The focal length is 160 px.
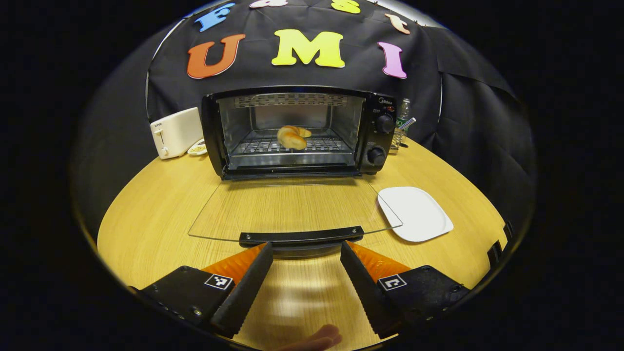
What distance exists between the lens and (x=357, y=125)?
0.248m

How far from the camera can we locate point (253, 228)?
191mm

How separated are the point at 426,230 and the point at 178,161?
2.034 ft

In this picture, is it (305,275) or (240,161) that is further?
(240,161)

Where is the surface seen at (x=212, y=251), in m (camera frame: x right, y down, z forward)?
(-0.124, 0.104, 0.149)

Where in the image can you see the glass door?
[292, 209]

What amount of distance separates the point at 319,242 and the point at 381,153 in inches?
7.81

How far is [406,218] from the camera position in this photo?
198 millimetres

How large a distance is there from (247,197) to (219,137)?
5.05 inches

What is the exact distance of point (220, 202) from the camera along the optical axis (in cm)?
22.9

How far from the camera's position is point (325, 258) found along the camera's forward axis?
0.160m

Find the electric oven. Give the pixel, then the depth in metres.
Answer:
(297,131), 0.300 metres

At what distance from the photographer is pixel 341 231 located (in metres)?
0.156

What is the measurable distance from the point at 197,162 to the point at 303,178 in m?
0.305

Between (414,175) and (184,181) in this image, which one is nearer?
(184,181)

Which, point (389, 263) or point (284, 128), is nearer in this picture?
point (389, 263)

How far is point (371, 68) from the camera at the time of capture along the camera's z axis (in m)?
0.500

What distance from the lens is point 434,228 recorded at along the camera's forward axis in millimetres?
171

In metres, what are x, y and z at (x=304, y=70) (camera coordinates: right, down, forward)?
(-0.024, -0.519, 0.504)
